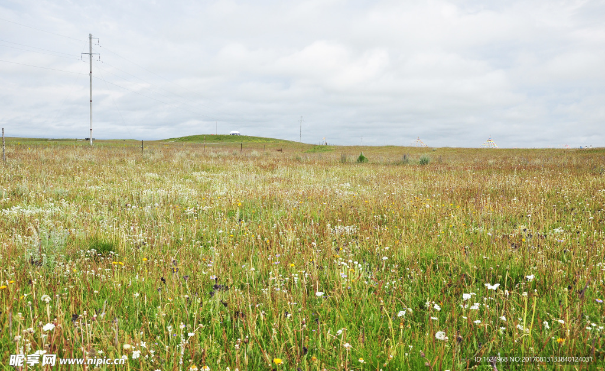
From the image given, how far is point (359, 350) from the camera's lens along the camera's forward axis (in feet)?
7.27

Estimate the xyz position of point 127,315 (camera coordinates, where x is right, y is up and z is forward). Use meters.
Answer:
(-1.52, -1.13, 2.74)

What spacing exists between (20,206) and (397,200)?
27.6 ft

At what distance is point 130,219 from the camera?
6164 millimetres

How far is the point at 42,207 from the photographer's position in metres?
6.91

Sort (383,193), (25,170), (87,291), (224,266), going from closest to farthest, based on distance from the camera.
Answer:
(87,291) → (224,266) → (383,193) → (25,170)

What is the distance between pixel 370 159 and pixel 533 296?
25.3 m

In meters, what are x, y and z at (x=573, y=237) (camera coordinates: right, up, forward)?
(3.85, -0.73, 4.48)

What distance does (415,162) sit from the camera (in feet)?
76.8

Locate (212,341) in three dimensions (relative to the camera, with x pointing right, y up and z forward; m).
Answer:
(-0.67, -1.15, 2.33)

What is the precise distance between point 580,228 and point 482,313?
321 centimetres

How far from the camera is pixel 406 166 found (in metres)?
19.5

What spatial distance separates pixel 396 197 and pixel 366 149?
2187 inches

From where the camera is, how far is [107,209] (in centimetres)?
666

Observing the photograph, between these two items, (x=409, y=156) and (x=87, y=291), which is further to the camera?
(x=409, y=156)

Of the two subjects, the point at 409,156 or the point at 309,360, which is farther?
the point at 409,156

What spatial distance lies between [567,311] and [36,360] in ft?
11.2

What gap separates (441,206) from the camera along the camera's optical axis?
6816mm

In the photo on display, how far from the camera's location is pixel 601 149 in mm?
35156

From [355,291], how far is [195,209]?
5.02m

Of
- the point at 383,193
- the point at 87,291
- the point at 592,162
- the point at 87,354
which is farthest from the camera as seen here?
the point at 592,162

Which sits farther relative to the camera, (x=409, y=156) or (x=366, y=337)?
(x=409, y=156)

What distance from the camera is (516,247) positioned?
3758 mm
